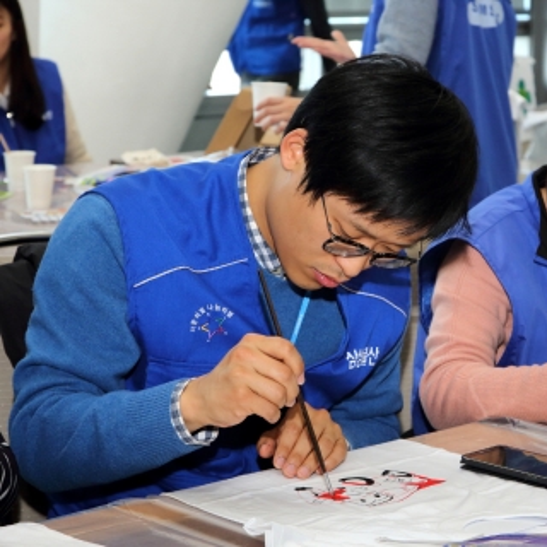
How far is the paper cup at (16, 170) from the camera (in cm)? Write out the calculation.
Endpoints: (19, 150), (19, 191)
Real size ≈ 12.2 cm
Size in the image = 191 - 150 = 41 px
Focal length ≈ 1120 px
Depth = focal length · real size / size in the image = 1120 · 12.2 / 41 = 333.3 cm
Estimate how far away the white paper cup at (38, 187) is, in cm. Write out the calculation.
Endpoints: (40, 164), (40, 210)
Real size ≈ 12.4 cm
Size in the image = 210 - 164 = 46 px
Depth = focal length · real size / size in the image = 1120 · 12.4 / 46 = 301.9 cm
